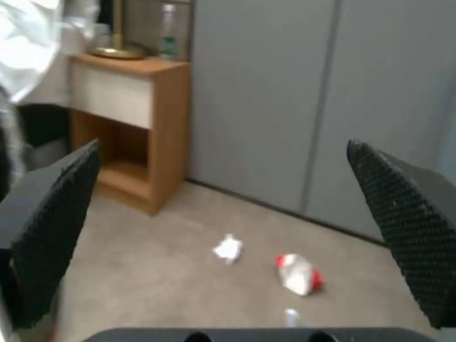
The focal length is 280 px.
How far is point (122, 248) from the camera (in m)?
0.87
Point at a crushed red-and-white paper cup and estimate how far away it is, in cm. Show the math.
Location: (302, 279)
Opposite edges: (281, 280), (312, 266)
Span in the image = √((312 - 281)² + (280 - 266)²) = 34 px
Physical span ≈ 10.1 cm
Depth = focal length · physical span / span in the image = 280 · 10.1 / 34 = 83.2 cm
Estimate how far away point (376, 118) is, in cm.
94.8
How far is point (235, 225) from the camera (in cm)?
102.9
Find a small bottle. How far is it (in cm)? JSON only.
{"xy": [167, 41], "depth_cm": 111.4}
